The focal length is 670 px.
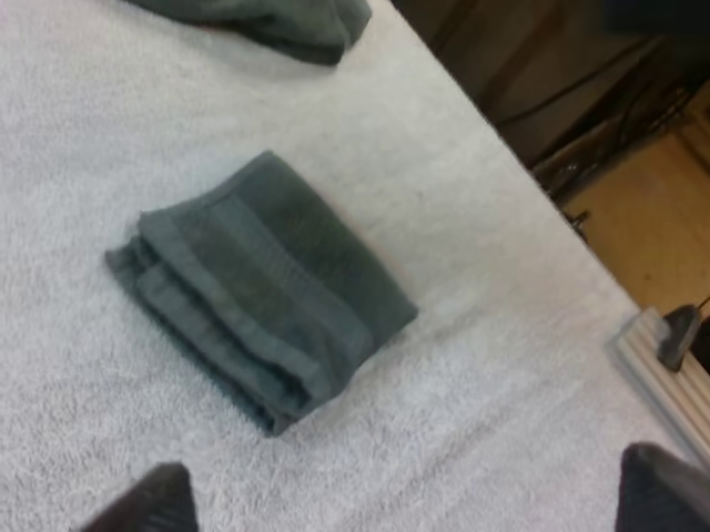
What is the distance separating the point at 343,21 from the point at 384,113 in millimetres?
88

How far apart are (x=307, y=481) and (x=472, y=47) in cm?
65.3

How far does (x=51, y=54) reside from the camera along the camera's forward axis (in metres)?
0.454

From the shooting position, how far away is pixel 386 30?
668mm

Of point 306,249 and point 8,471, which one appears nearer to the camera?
point 8,471

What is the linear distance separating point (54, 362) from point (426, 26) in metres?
0.683

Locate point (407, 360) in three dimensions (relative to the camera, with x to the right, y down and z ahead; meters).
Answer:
(0.028, 0.060, 0.492)

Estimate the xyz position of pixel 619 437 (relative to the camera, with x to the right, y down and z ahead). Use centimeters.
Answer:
(21.0, 13.4, 57.3)

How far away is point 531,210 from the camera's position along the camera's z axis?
657mm

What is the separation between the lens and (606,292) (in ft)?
2.157

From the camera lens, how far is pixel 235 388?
16.22 inches

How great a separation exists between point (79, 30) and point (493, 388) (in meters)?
0.397

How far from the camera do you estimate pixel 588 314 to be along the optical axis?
0.627 metres

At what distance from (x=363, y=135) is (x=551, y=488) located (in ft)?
1.054

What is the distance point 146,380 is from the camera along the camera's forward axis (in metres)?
0.387

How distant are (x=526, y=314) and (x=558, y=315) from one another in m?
0.039

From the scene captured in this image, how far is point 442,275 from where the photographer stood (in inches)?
21.66

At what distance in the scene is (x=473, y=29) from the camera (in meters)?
0.863

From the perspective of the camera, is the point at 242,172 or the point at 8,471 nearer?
the point at 8,471

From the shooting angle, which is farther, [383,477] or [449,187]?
[449,187]

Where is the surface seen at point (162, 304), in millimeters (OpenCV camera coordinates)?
(-122, 16, 401)
